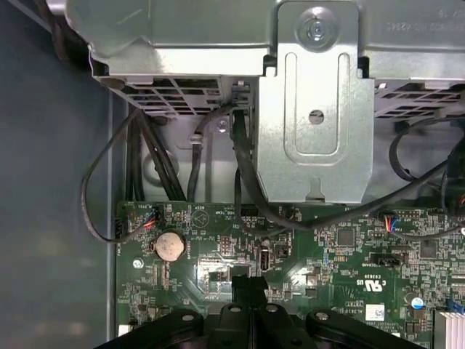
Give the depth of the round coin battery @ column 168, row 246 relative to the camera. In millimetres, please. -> 199mm
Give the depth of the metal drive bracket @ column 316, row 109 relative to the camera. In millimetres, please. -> 120mm
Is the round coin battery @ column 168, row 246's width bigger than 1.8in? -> no
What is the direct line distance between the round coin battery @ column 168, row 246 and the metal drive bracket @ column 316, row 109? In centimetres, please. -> 13.6cm
